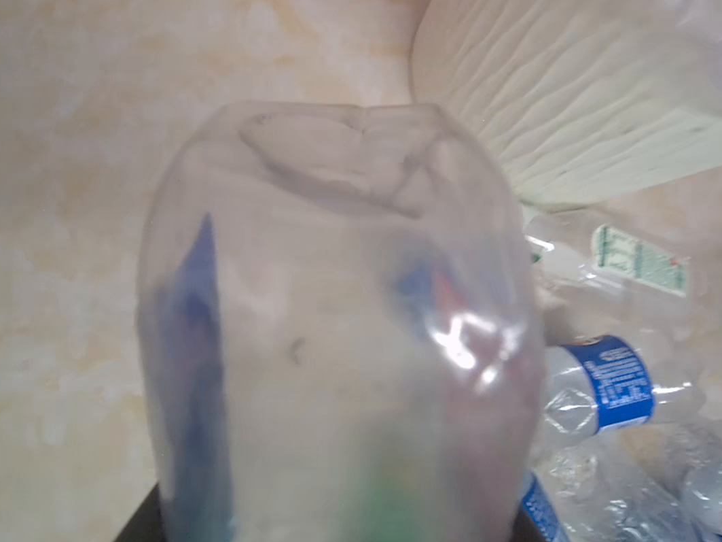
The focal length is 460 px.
How far apart are the spot at pixel (551, 465) and the spot at pixel (86, 59) in real space, point to point? 43.5 cm
Between the spot at pixel (444, 498) and the spot at pixel (111, 394), which is nearer the lens? the spot at pixel (444, 498)
Please compare the spot at pixel (619, 502) and the spot at pixel (346, 15) and say which is nearer to the camera. the spot at pixel (619, 502)
What distance separates the spot at pixel (357, 79) from the camera? 36.8 cm
